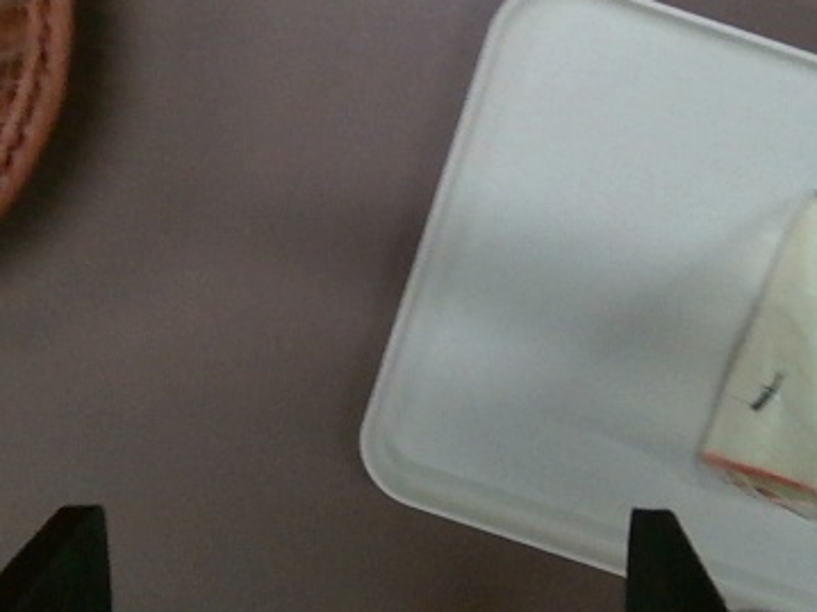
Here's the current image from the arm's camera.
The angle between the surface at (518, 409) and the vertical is 89°.
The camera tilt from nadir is 17°.
